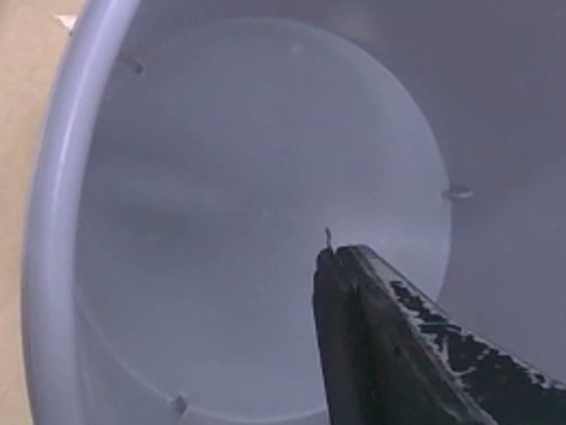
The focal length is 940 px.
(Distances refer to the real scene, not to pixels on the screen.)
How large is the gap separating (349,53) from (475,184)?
89 millimetres

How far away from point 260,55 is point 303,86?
0.027 m

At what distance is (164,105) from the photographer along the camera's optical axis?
1.458 ft

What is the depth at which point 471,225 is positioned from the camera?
475 millimetres

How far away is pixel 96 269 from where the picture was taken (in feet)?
1.433

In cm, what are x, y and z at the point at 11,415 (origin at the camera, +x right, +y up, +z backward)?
(-12.4, -9.1, -42.9)

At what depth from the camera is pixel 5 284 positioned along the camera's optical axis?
0.426 metres

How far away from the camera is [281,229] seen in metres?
0.464

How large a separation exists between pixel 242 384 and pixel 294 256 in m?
0.066

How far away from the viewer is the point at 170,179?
1.465ft

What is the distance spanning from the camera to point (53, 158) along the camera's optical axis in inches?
6.37

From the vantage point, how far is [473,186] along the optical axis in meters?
0.468

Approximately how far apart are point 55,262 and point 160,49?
0.964ft

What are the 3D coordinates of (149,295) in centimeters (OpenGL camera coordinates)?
(-6.4, -3.8, -44.5)

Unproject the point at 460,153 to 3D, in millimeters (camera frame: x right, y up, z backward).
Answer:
(87, 30, -469)

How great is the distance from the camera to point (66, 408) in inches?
6.46
